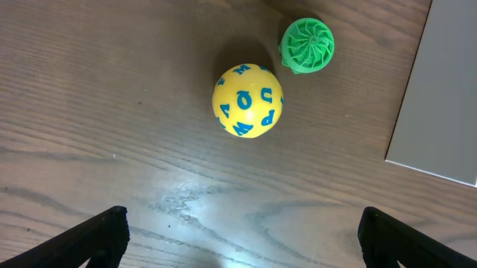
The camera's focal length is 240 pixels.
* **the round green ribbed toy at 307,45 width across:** 5.2 cm.
